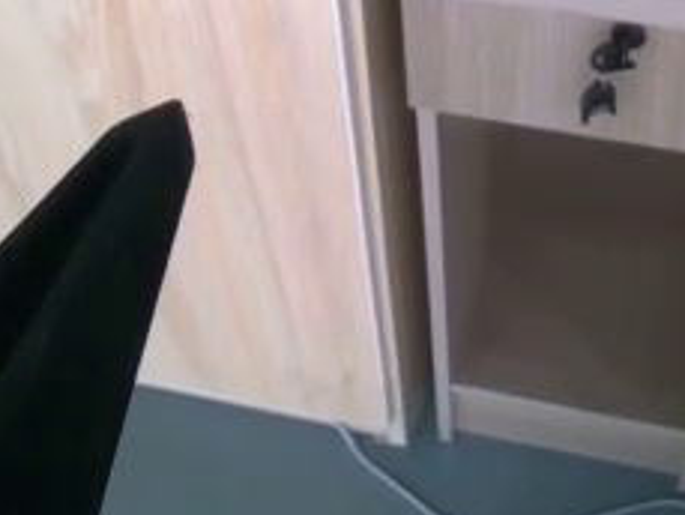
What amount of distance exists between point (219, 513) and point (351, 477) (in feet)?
0.43

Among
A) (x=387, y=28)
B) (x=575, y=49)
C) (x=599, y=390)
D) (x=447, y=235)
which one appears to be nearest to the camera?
(x=575, y=49)

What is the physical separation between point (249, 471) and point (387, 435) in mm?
141

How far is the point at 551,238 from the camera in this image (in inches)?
40.65

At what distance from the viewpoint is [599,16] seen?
1.707 ft

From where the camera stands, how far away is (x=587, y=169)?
107.6 centimetres

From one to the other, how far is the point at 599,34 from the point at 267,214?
0.994 feet

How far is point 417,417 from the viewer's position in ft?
3.30

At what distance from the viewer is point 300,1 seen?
1.902 feet

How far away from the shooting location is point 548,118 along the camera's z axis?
0.61 metres

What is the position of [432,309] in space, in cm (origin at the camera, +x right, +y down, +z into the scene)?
(7.8, 4.3, 84.3)

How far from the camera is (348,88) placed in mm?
624

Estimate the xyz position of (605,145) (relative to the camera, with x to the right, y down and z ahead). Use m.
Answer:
(0.297, -0.126, 1.085)

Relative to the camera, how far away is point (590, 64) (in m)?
0.54

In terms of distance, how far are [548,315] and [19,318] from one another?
91.7 cm

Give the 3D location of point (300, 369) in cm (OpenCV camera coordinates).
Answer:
(-3.4, 10.0, 92.7)

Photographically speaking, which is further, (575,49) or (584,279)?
(584,279)

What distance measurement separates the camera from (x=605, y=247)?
40.21 inches

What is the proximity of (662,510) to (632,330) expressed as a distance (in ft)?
0.59

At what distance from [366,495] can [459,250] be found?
0.31 meters

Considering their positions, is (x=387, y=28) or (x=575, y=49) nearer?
(x=575, y=49)

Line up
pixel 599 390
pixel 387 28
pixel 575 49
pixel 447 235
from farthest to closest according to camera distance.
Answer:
pixel 599 390 → pixel 447 235 → pixel 387 28 → pixel 575 49
